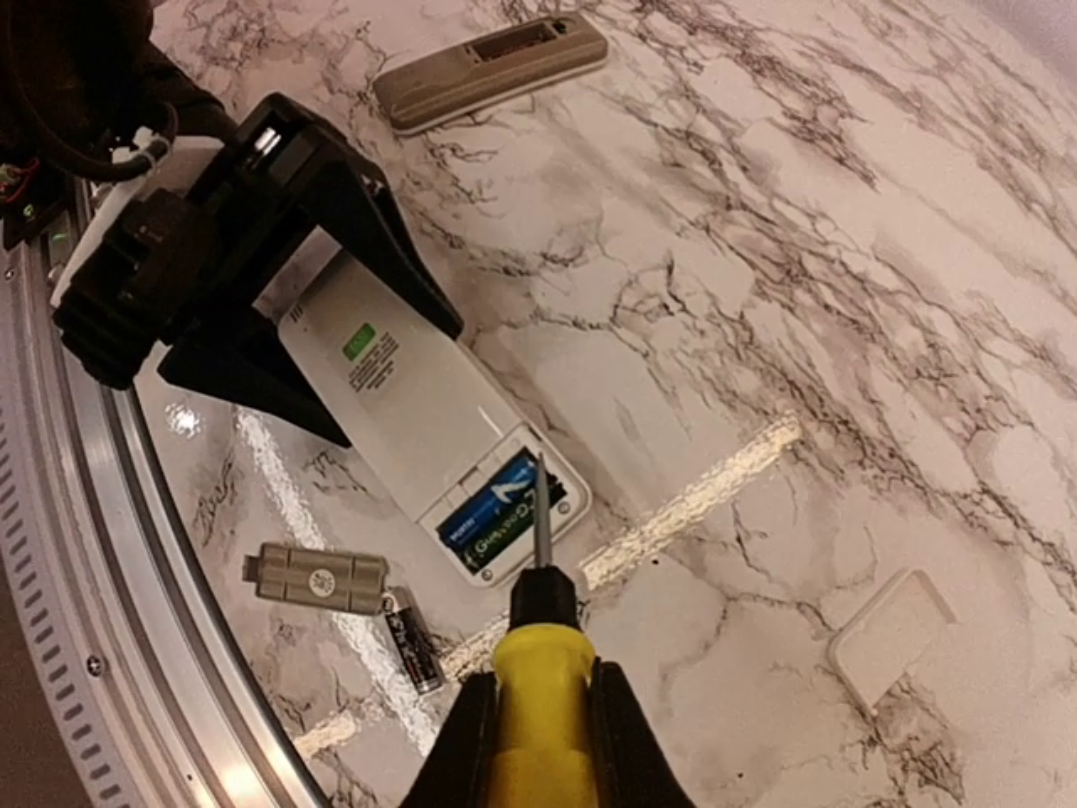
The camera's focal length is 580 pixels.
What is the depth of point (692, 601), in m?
0.205
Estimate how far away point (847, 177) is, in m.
0.265
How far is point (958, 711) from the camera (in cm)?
17.7
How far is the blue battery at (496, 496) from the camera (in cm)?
20.6
